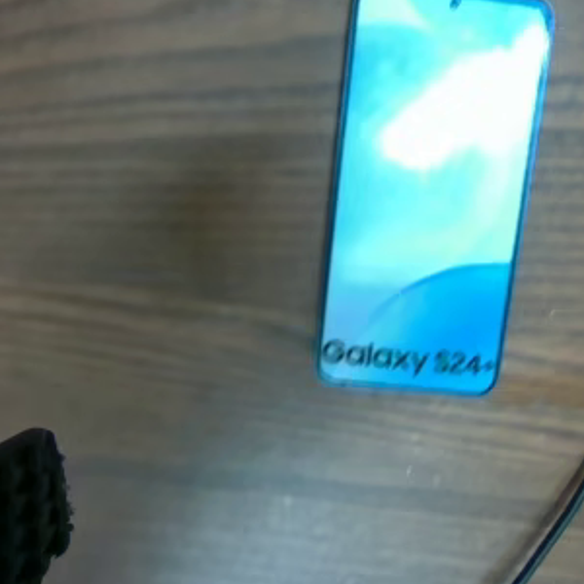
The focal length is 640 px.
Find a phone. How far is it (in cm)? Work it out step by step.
Pixel: (431, 187)
Edges: (333, 178), (526, 199)
Span in pixels = √((526 - 333)² + (199 - 178)²) = 194 px
Real span ≈ 7.6 cm
Distance from the camera = focal length × real span / span in pixels = 640 × 7.6 / 194 = 25.1 cm
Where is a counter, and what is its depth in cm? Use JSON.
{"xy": [39, 123], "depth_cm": 24.1}
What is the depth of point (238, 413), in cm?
26.4
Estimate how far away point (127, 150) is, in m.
0.245
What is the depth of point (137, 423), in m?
0.262
